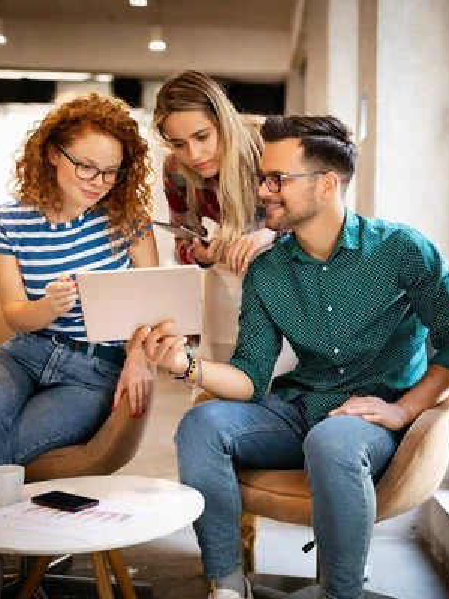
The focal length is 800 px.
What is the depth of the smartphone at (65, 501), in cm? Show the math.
Edge pixels: (31, 499), (98, 503)
Actual size across the view ≈ 14.6 cm
Size in the image = sqrt((98 - 31)^2 + (503 - 499)^2) = 67 px
Distance from the camera = focal length * actual size / size in the image = 800 * 14.6 / 67 = 174.3 cm
